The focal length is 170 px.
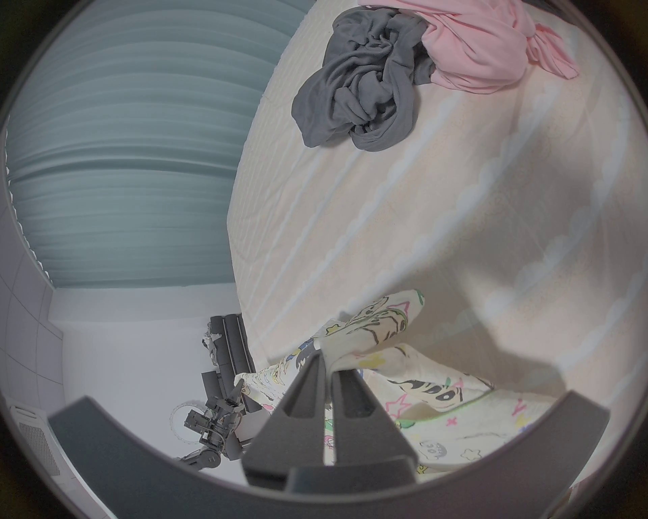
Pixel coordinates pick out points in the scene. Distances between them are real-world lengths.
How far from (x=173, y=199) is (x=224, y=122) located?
75.2 cm

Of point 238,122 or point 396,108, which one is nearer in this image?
point 396,108

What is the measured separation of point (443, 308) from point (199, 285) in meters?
2.577

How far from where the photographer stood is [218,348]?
167.4cm

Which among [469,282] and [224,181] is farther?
[224,181]

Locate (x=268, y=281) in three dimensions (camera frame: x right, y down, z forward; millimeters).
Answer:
(-149, 60, 460)

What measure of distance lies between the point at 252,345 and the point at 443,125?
844 mm

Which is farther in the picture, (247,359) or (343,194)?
(247,359)

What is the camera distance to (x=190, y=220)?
1.342 metres

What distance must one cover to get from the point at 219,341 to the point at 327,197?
2.170 metres

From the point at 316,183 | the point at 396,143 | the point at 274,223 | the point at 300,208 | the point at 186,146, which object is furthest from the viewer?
the point at 186,146

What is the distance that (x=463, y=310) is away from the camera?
118mm

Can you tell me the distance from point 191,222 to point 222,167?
63.5 centimetres

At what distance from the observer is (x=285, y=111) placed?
1.301ft

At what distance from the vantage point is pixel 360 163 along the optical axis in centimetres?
20.6

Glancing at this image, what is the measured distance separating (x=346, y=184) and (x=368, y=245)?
9.2 cm

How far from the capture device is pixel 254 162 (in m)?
0.605

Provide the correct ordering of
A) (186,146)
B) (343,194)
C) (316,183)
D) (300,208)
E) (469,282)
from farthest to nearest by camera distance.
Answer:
(186,146) → (300,208) → (316,183) → (343,194) → (469,282)

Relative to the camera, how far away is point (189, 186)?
3.622ft

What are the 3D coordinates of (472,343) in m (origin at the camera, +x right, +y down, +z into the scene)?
(0.123, 0.069, 0.108)

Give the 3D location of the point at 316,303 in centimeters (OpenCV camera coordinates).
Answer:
(-1.1, 7.3, 28.5)

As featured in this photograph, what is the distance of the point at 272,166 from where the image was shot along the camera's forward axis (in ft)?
1.459

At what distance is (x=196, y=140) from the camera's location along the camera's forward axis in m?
0.874
